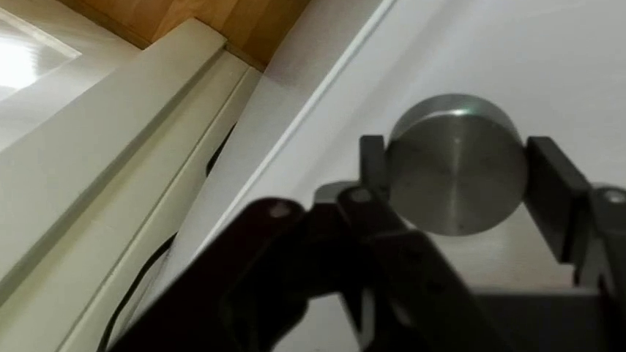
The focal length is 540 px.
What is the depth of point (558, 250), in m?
0.140
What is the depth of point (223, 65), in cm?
104.0
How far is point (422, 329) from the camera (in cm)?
7.7
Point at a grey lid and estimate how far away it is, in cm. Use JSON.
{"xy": [457, 186], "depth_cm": 16.4}
